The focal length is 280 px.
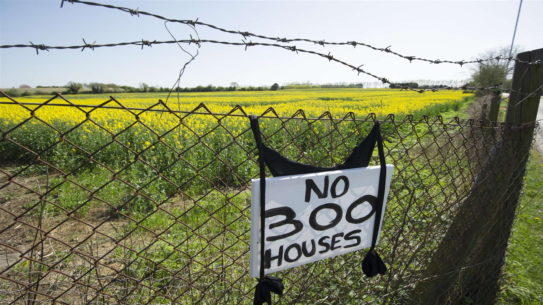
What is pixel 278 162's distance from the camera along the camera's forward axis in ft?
4.39

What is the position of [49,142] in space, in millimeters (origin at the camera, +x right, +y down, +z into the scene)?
(-6224, -290, 7848)

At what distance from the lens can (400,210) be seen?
12.8 ft

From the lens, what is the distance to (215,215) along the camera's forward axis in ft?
12.8

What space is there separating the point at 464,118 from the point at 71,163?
1867 centimetres

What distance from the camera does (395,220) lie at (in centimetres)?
366

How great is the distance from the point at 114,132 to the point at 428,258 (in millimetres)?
9230

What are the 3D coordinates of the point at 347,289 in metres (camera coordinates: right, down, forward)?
(0.65, 1.17, 2.39)

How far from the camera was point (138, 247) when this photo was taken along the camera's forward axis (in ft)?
10.6

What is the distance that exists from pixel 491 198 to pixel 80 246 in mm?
3772

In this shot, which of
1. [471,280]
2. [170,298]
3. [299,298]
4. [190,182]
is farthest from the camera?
[190,182]

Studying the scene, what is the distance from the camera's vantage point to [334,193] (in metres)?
1.48

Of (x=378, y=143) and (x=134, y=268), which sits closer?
(x=378, y=143)

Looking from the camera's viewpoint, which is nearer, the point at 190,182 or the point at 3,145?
the point at 190,182

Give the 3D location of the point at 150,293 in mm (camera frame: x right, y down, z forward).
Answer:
(-976, 1138, 2248)

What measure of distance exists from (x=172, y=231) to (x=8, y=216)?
300cm

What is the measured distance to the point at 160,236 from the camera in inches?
146

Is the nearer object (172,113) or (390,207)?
(172,113)

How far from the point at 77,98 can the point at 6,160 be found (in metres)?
31.3

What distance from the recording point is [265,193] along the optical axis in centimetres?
130

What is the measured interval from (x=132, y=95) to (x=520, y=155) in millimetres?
43133

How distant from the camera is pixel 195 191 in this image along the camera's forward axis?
514 centimetres

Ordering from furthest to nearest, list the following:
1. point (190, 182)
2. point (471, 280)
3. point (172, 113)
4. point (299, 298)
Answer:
1. point (190, 182)
2. point (471, 280)
3. point (299, 298)
4. point (172, 113)
